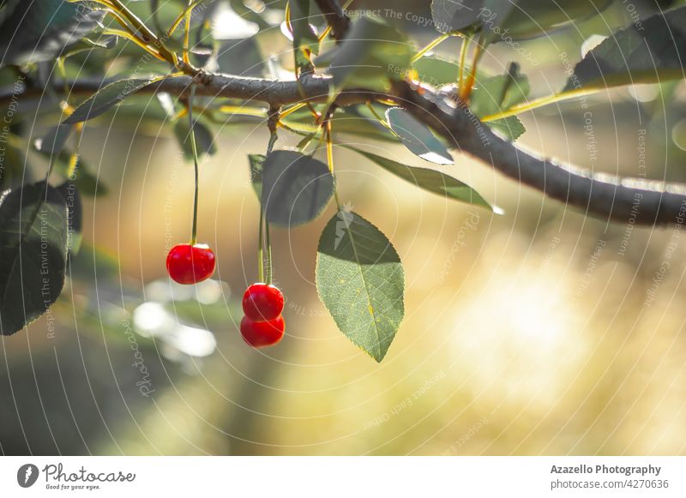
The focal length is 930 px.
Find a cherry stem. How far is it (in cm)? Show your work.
Pixel: (263, 219)
Opposite edges: (263, 280), (273, 107)
Size in the image = sqrt((273 - 263)^2 + (280 - 107)^2) = 173 px
True size ≈ 5.9 cm
Distance = focal length * true size / size in the image = 930 * 5.9 / 173 = 31.7 cm
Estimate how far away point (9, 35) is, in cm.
31.2
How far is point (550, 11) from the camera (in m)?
0.302
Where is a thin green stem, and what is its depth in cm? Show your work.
Pixel: (195, 164)
Opposite edges: (191, 85), (195, 244)
Size in the image = sqrt((195 - 191)^2 + (244 - 85)^2) = 159 px
True size ≈ 5.4 cm
Distance = focal length * true size / size in the image = 930 * 5.4 / 159 = 31.6 cm
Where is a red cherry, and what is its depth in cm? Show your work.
Pixel: (190, 263)
Opposite edges: (166, 265), (216, 261)
Size in the image = sqrt((216 - 166)^2 + (265 - 261)^2) = 50 px
True size ≈ 1.7 cm
Distance = focal length * true size / size in the image = 930 * 1.7 / 50 = 31.6 cm
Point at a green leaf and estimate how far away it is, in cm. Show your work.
Pixel: (361, 281)
Opposite edges: (340, 211), (382, 358)
Size in the image = sqrt((382 - 340)^2 + (358 - 211)^2) = 153 px
True size ≈ 4.8 cm
Distance = focal length * true size / size in the image = 930 * 4.8 / 153 = 29.2 cm
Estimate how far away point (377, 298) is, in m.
0.288
